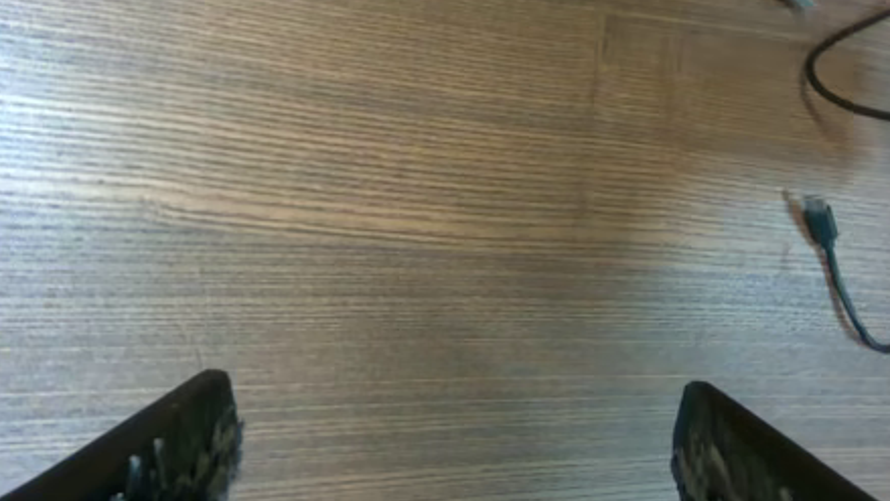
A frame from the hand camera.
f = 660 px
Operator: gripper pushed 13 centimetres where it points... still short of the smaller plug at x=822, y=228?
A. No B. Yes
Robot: B
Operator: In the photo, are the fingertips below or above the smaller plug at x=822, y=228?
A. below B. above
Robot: A
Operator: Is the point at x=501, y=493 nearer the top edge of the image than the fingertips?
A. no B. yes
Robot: A
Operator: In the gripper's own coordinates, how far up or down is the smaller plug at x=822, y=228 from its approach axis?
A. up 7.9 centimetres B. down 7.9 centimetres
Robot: B
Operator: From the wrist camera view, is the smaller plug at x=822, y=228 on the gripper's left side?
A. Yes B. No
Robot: B
